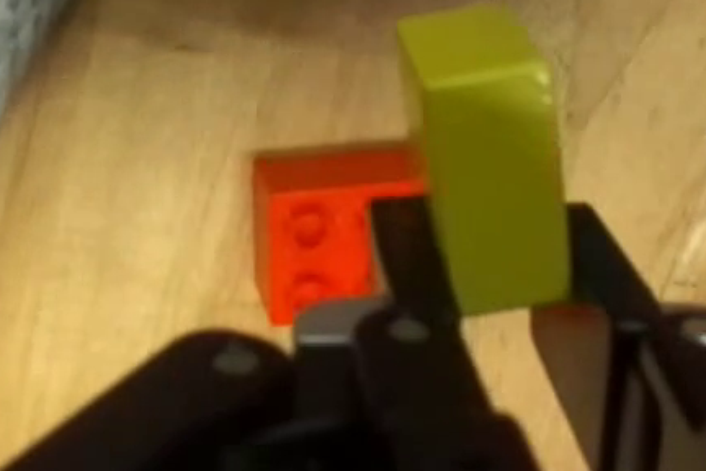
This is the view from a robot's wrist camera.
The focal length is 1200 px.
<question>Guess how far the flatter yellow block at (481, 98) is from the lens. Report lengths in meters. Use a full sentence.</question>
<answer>The estimated depth of the flatter yellow block at (481, 98) from the camera is 0.147 m.</answer>
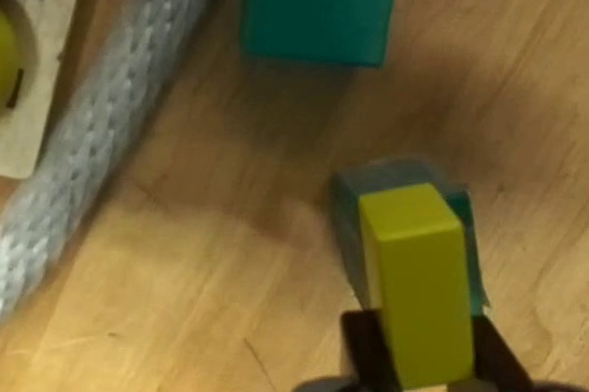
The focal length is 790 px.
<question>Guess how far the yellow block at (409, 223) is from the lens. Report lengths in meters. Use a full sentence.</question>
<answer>The estimated depth of the yellow block at (409, 223) from the camera is 0.150 m.</answer>
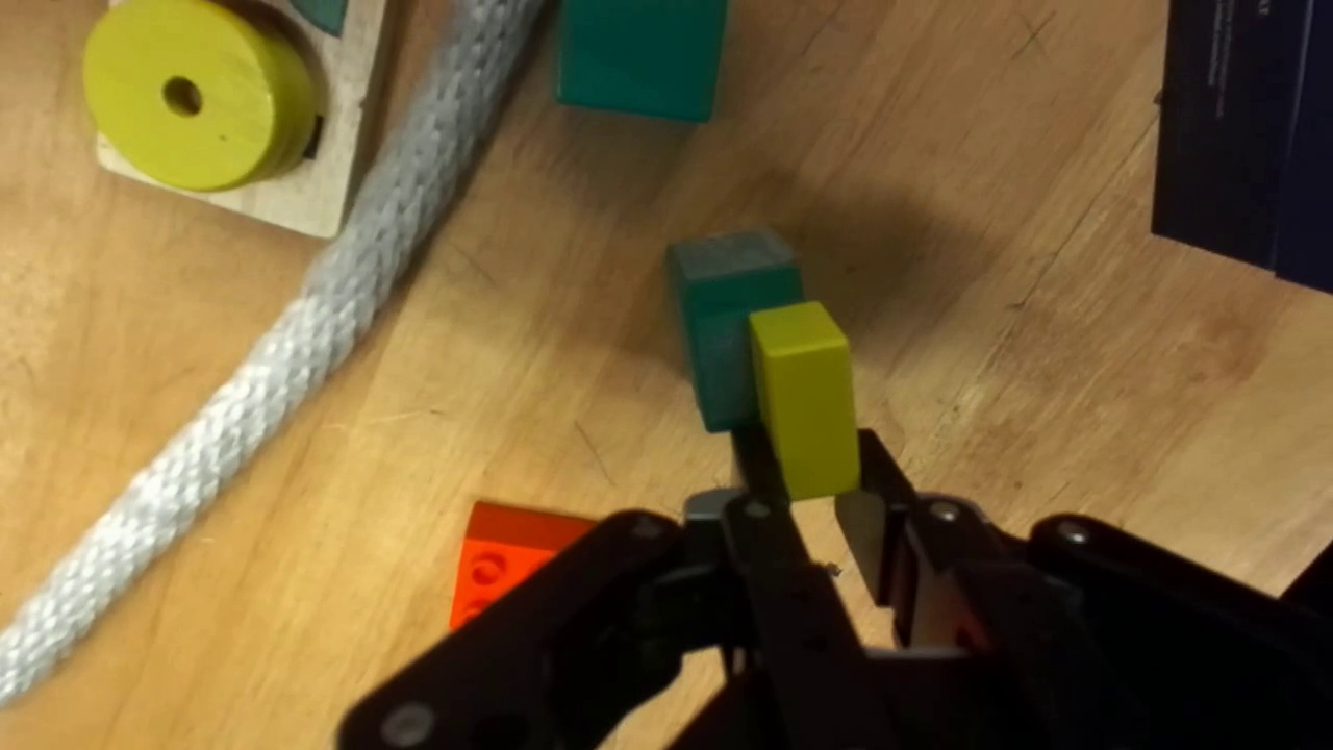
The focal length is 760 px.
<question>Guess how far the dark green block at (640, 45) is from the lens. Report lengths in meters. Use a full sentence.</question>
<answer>The estimated depth of the dark green block at (640, 45) from the camera is 0.159 m.</answer>
